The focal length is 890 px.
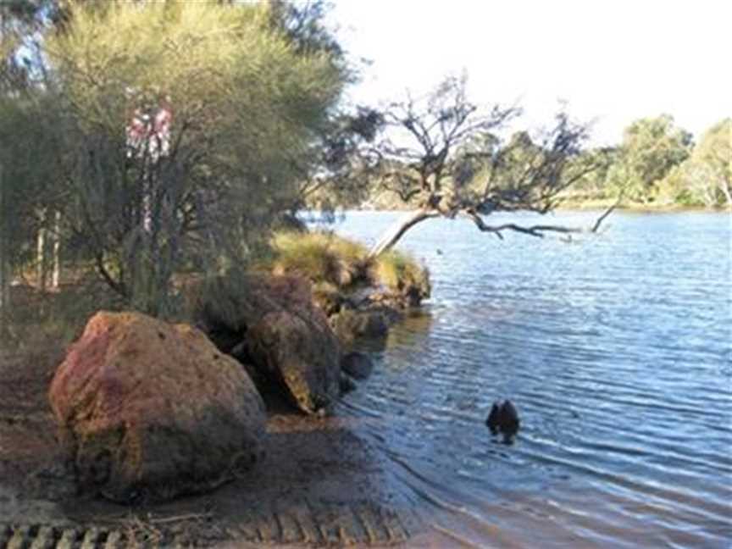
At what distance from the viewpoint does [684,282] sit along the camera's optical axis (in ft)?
91.2

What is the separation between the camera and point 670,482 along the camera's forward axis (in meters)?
8.77

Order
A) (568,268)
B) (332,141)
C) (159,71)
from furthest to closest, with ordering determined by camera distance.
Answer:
(568,268) > (332,141) > (159,71)

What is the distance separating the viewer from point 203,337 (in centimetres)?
861

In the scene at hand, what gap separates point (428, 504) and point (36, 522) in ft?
10.9

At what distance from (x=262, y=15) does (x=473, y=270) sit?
20.8m

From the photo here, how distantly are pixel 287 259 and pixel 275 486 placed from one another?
12973 mm

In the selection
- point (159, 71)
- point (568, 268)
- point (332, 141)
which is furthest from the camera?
point (568, 268)

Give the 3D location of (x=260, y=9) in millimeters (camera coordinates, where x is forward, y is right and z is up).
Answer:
(13641, -1622, 4072)

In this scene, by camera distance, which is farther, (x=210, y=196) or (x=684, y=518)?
(x=210, y=196)

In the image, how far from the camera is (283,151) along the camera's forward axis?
11617 mm

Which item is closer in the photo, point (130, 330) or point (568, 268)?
point (130, 330)

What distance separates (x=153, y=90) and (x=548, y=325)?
38.4 feet

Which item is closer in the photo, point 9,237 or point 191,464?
point 191,464

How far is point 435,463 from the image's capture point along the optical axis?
9.22 metres

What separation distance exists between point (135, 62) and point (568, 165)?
1865 centimetres

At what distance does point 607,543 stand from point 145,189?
21.6ft

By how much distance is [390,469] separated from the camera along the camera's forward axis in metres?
8.91

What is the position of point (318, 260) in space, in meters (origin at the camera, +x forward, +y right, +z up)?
(21.52, -1.14, 0.34)

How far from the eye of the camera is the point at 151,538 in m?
6.40

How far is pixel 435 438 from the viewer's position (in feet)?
33.6

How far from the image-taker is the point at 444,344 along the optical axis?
56.1ft

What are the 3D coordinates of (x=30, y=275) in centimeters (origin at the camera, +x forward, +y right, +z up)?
(1079, -408, -2)
